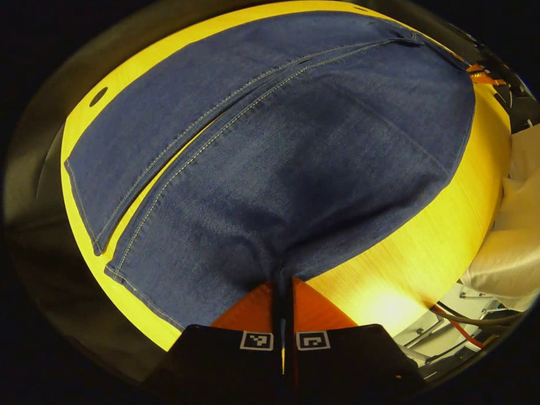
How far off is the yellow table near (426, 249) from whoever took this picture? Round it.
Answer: 13 cm
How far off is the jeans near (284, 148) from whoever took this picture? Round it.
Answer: 15 cm
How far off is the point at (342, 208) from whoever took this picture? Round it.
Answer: 14 cm
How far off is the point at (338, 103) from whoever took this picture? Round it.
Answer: 15 cm
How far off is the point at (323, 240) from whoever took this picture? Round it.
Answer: 14 cm
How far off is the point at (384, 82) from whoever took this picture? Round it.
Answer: 14 cm
